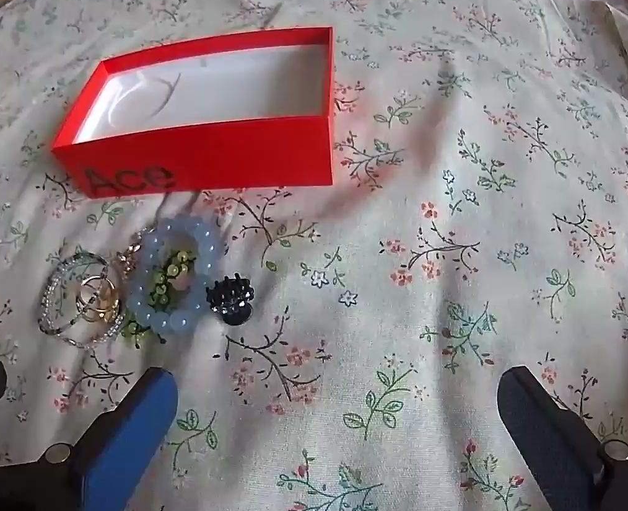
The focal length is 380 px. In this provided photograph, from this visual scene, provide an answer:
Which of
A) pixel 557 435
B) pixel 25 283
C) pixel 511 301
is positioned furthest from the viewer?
pixel 25 283

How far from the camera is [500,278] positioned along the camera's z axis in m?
0.197

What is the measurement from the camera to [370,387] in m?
0.170

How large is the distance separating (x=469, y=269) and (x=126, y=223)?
21.7 centimetres

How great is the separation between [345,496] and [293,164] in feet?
0.576

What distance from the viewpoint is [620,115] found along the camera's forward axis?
10.08 inches

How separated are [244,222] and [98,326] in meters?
0.109

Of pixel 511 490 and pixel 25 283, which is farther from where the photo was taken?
pixel 25 283

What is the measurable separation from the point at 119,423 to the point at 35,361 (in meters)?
0.171

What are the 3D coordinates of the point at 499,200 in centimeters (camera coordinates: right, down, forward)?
(11.8, -3.6, 22.3)

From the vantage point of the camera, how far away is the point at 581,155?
0.238 m

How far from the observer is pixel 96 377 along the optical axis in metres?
0.183

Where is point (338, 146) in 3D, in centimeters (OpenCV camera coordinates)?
(1.6, -7.3, 24.6)

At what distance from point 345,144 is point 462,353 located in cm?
15.1

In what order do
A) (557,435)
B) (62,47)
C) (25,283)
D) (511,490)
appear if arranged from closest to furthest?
(557,435) < (511,490) < (25,283) < (62,47)

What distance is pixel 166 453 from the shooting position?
0.506 feet

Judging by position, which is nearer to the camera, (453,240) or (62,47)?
(453,240)

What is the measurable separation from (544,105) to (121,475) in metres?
0.354

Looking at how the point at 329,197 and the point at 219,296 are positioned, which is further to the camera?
the point at 329,197

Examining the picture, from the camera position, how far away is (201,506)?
0.140m

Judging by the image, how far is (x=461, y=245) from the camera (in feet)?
0.691

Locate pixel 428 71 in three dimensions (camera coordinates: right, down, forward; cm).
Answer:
(9.3, -15.5, 28.1)

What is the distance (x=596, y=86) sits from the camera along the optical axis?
0.933 feet
